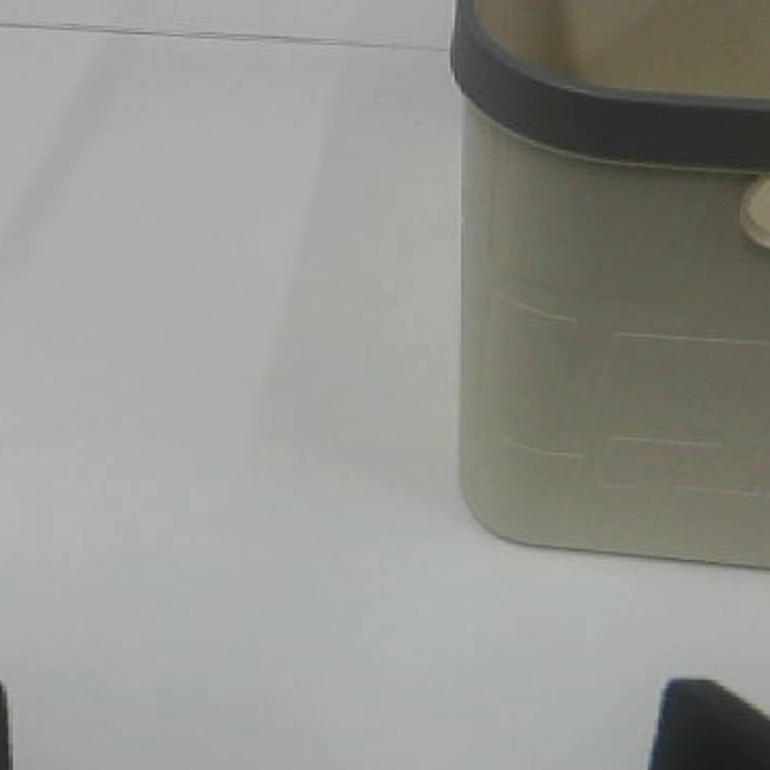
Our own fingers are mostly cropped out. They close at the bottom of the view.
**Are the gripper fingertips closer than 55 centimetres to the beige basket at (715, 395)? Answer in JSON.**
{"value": true}

